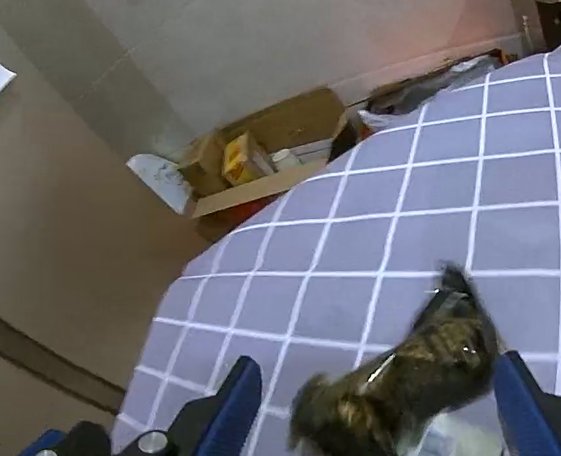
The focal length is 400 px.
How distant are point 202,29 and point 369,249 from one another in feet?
3.304

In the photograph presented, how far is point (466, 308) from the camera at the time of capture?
0.388ft

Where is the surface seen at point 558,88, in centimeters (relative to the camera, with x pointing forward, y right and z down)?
(17.4, 14.7, -8.2)

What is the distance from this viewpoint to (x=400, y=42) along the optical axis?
0.871 m

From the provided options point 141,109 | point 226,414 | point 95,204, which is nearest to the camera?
point 226,414

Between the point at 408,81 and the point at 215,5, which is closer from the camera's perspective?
the point at 408,81

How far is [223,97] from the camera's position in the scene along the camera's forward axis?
1.160 metres

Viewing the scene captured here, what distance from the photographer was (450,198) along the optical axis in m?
0.172

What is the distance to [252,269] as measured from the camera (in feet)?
0.729

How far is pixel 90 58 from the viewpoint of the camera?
1.134 meters

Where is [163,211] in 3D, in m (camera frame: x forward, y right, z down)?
(0.965, -0.291, -0.042)

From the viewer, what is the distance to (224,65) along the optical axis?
1.067m

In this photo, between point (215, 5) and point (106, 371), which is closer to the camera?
point (106, 371)

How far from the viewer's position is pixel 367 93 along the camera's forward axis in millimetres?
1010

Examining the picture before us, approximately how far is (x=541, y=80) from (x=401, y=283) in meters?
0.150

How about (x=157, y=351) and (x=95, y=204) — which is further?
(x=95, y=204)

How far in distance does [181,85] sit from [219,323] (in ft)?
3.602

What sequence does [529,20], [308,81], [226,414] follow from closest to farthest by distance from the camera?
1. [226,414]
2. [529,20]
3. [308,81]

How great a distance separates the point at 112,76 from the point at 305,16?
0.670 m

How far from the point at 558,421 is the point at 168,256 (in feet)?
3.102

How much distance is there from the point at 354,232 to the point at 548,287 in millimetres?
98

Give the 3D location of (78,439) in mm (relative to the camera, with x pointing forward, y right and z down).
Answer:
(115, -76, 70)

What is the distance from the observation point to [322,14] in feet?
2.869
